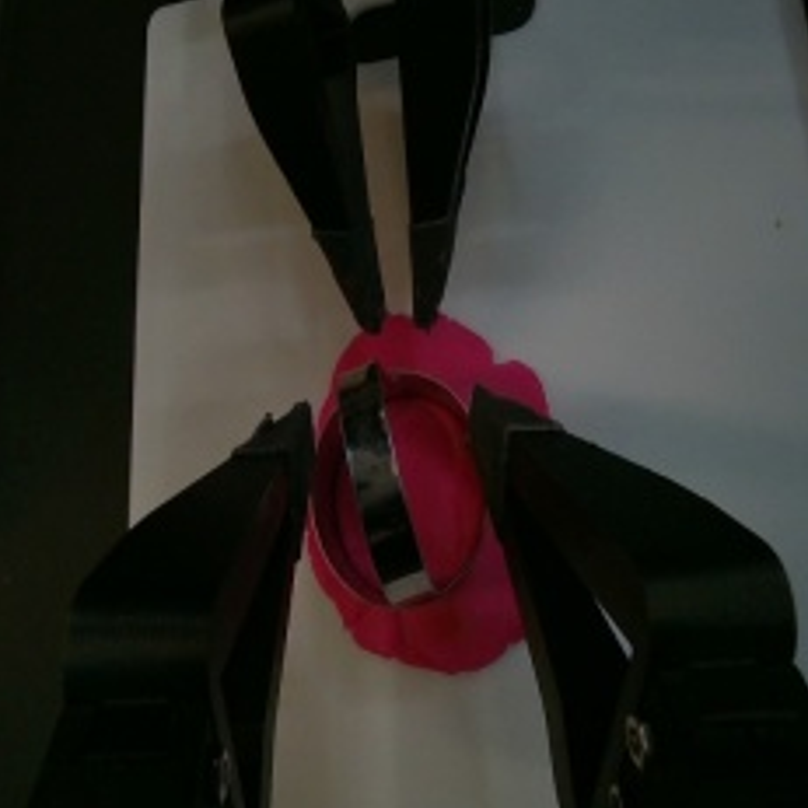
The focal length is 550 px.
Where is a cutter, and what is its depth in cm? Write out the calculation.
Location: (397, 505)
Endpoints: (353, 492), (400, 481)
Span in pixels = √((400 − 353)² + (492 − 481)²) = 48 px
Real span ≈ 1.2 cm
Depth = focal length × real span ÷ span in pixels = 550 × 1.2 ÷ 48 = 13.8 cm
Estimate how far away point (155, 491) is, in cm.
22.3
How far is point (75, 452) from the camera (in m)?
0.234
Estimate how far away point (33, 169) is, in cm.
26.8
